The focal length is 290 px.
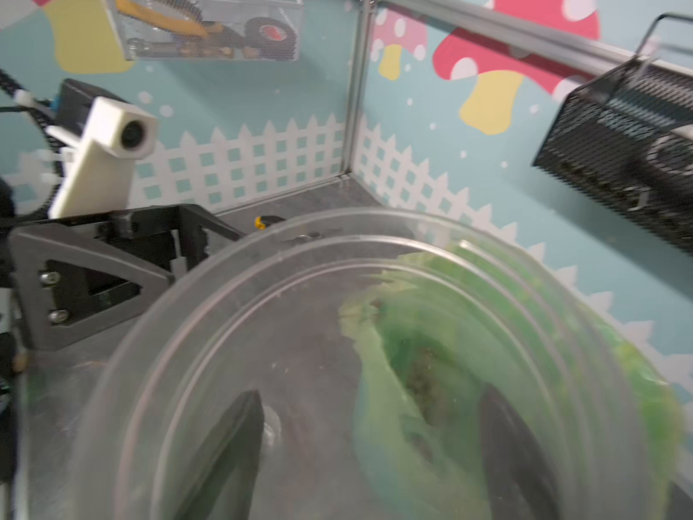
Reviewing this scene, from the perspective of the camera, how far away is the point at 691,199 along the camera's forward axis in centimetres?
24.6

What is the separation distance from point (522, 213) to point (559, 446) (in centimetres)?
55.4

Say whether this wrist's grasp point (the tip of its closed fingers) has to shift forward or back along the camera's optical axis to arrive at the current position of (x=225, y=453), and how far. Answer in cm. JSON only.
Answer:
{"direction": "back", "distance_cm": 1.9}

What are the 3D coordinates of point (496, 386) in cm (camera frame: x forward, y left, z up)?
(11.9, -6.3, -4.9)

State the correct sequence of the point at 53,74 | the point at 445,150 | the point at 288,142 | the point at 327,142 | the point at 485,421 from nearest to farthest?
the point at 485,421
the point at 53,74
the point at 445,150
the point at 288,142
the point at 327,142

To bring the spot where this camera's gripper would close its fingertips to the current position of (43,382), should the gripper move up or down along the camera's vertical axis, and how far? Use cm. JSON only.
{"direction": "down", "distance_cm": 10.7}

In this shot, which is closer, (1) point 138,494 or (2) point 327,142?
(1) point 138,494

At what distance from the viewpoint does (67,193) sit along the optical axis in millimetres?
200

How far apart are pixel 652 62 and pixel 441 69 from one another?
339mm

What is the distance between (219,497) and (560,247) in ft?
1.967

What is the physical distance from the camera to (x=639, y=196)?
26.9cm

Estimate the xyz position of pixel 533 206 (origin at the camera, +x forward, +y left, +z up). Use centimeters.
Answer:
(51.7, -34.8, 9.3)

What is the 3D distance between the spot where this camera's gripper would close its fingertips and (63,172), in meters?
0.272

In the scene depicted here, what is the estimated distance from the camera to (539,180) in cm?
49.5

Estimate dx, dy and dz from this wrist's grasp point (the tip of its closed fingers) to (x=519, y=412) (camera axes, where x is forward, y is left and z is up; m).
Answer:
(0.002, -0.054, -0.001)

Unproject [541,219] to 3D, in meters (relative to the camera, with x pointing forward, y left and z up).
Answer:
(0.512, -0.360, 0.071)

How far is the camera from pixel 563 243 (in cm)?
49.6

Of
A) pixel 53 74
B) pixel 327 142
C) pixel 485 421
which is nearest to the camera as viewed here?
pixel 485 421

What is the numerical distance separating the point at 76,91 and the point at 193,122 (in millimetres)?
467

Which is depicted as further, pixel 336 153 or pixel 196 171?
pixel 336 153

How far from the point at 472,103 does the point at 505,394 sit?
22.92 inches

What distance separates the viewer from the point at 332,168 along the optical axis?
0.915m

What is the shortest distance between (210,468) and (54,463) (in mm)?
467

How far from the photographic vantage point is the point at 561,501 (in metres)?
0.055

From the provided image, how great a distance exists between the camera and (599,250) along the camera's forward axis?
455 millimetres

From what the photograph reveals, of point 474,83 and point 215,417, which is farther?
point 474,83

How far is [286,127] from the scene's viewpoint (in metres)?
0.741
